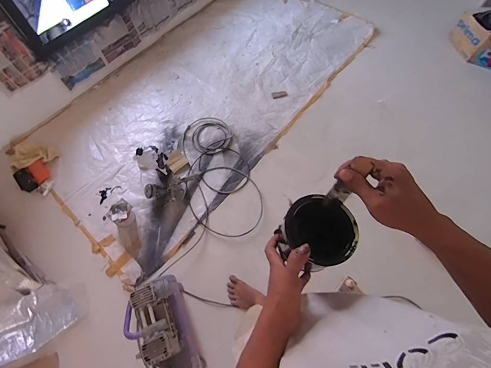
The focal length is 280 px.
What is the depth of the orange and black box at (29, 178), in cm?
159.4
